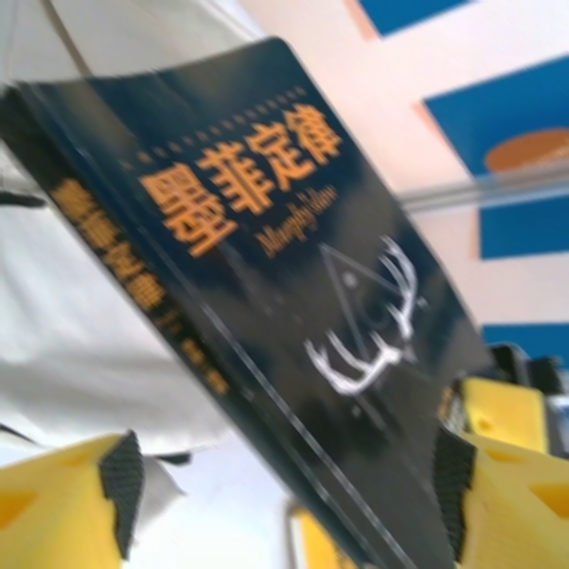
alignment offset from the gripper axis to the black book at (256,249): left: 1.0 cm / up: 1.7 cm
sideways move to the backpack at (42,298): left: 15.4 cm
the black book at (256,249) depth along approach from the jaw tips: 6.5 cm
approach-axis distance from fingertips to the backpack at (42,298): 18.9 cm
